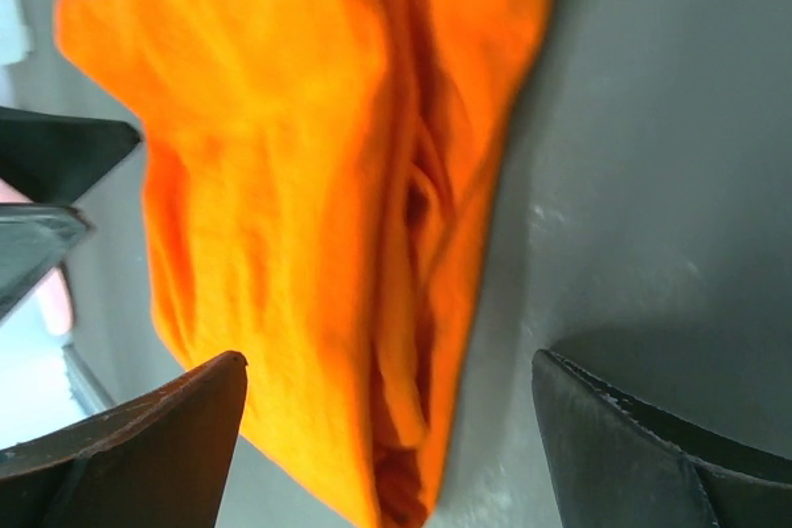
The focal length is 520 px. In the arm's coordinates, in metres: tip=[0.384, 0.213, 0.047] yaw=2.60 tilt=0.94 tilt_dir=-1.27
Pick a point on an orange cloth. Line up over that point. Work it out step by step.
Orange cloth: pixel (320, 109)
Spot straight below the gripper: (445, 338)
Error right in the image ≈ -0.026 m
Error up in the image ≈ 0.068 m
Image right, in the arm's axes = (cos(yaw), sin(yaw)) = (cos(2.60), sin(2.60)) = (-0.857, 0.516)
Image up, in the arm's axes = (-sin(yaw), cos(yaw)) = (-0.516, -0.857)
Move = error right × image right + error up × image up = -0.026 × (-0.857, 0.516) + 0.068 × (-0.516, -0.857) = (-0.013, -0.072) m
New position = tip + move = (0.384, 0.213) + (-0.013, -0.072) = (0.371, 0.141) m
Distance to move = √((-0.013)² + (-0.072)²) = 0.073 m
Lined up to begin with (within 0.02 m)? 0.073 ≥ 0.02, so no
